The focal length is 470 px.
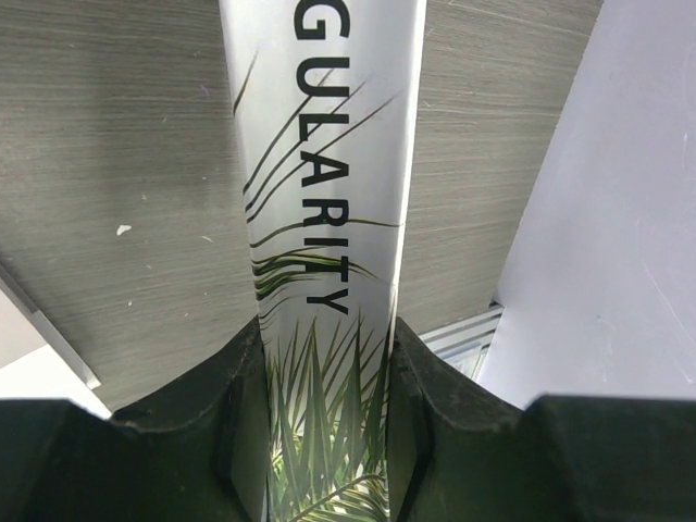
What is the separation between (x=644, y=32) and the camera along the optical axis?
519mm

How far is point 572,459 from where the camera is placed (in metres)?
0.032

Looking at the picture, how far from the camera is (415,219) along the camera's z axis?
516 mm

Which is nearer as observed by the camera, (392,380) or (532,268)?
(392,380)

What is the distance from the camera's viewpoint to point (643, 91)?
1.743 ft

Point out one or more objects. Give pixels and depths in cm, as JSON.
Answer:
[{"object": "white palm-leaf book", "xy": [328, 163], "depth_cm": 8.9}]

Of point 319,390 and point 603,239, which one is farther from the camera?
point 603,239

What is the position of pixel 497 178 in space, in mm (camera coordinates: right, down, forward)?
(179, -98, 570)

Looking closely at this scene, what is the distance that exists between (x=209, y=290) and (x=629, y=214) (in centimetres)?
49.1

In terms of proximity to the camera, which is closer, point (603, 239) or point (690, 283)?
point (690, 283)

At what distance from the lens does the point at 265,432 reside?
0.107 metres

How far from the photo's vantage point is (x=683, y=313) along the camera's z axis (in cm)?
54.2

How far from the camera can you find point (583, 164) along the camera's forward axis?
0.594 m

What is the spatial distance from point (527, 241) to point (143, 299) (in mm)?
514

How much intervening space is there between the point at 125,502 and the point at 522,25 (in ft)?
1.758

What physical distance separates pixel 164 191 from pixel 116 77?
8.1cm

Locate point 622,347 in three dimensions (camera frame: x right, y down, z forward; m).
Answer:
(0.348, 0.110, 0.602)

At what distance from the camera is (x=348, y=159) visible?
88 millimetres
